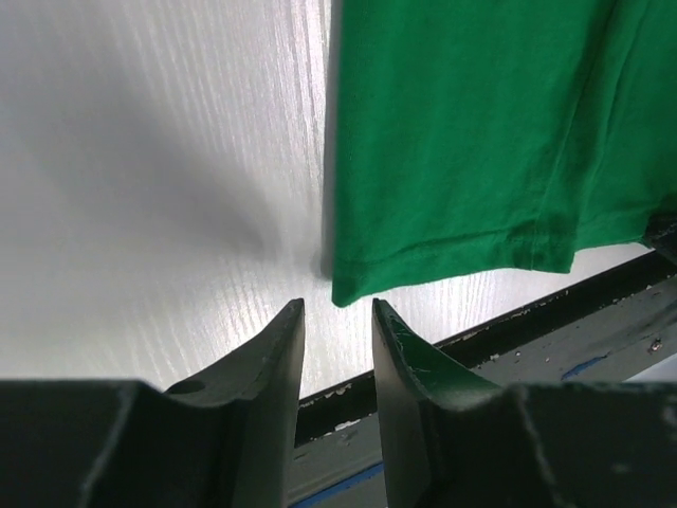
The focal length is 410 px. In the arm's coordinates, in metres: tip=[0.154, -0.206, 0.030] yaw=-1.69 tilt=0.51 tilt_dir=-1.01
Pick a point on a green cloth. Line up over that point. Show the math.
Green cloth: pixel (506, 127)
Spot straight below the gripper: (314, 271)
Offset right in the image ≈ 0.080 m
Offset up in the image ≈ 0.050 m
Image right, in the arm's axes = (cos(yaw), sin(yaw)) = (cos(-1.69), sin(-1.69)) = (-0.119, -0.993)
Image up, in the arm's axes = (-sin(yaw), cos(yaw)) = (0.993, -0.119)
Move = offset right × image right + offset up × image up = 0.080 × (-0.119, -0.993) + 0.050 × (0.993, -0.119) = (0.040, -0.085) m
New position = tip + move = (0.154, -0.206) + (0.040, -0.085) = (0.194, -0.291) m
Distance to move = √(0.040² + (-0.085)²) = 0.094 m
Lined up before the move (within 0.02 m)? 0.094 ≥ 0.02, so no
